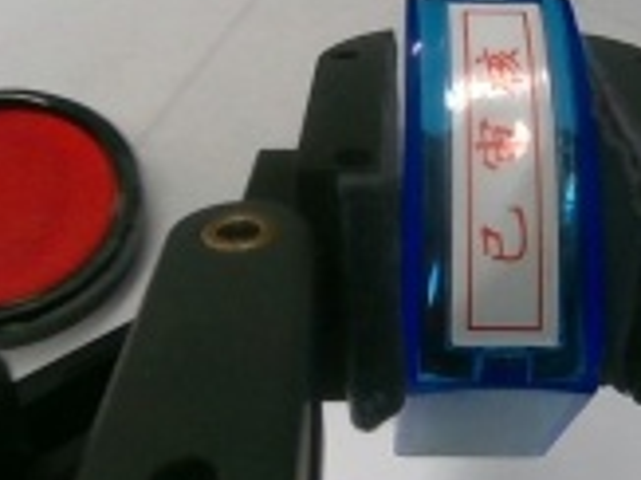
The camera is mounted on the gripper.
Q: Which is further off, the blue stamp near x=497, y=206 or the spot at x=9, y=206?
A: spot at x=9, y=206
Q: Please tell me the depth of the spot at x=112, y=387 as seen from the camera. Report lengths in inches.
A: 2.5
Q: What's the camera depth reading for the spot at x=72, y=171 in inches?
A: 8.9
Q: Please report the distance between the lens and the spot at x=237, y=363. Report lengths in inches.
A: 2.6
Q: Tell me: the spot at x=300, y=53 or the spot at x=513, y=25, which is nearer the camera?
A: spot at x=513, y=25
